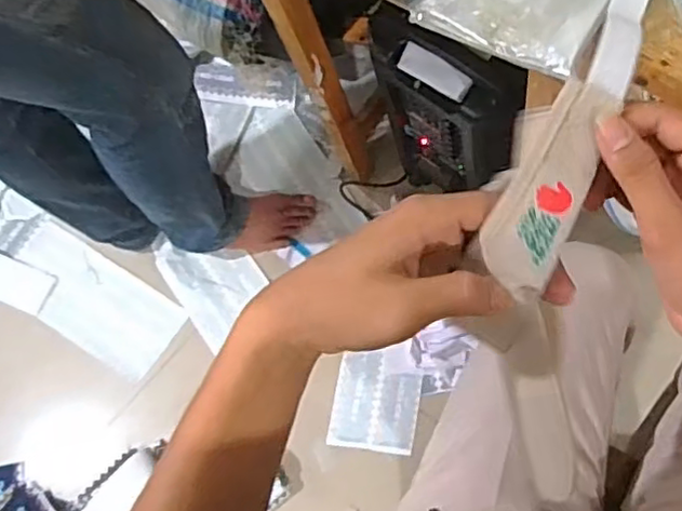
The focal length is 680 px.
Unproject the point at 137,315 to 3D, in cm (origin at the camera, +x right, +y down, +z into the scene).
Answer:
(-36.4, 10.7, 142.4)

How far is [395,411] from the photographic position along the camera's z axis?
1220 millimetres

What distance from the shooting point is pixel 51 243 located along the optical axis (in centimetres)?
148.7

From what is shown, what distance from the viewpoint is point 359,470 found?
1.216m

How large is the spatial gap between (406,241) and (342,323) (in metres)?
0.049

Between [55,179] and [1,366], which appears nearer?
[55,179]

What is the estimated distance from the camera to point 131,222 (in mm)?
1319

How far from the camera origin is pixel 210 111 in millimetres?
1500

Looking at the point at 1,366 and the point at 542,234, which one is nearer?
the point at 542,234

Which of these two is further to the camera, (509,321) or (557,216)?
(509,321)

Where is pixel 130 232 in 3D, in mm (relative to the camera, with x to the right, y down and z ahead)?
(-365, -48, 1358)

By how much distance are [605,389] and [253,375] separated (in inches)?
16.07

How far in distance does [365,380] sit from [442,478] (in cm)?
63.0

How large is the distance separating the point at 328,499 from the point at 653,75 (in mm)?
924

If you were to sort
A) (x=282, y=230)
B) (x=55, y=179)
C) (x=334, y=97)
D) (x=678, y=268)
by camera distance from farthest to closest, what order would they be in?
(x=282, y=230)
(x=55, y=179)
(x=334, y=97)
(x=678, y=268)

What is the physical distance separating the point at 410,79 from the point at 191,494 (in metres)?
0.718

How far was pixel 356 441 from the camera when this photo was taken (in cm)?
122.5

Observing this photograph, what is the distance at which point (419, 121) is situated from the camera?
1089 mm

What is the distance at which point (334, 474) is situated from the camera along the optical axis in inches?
48.09

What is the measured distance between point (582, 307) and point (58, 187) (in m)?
0.926

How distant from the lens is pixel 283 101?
1.469 metres

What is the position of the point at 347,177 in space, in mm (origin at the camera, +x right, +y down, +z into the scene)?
(21, -154, 1348)

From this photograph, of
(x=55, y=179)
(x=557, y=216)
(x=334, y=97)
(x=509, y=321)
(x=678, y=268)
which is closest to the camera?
(x=678, y=268)
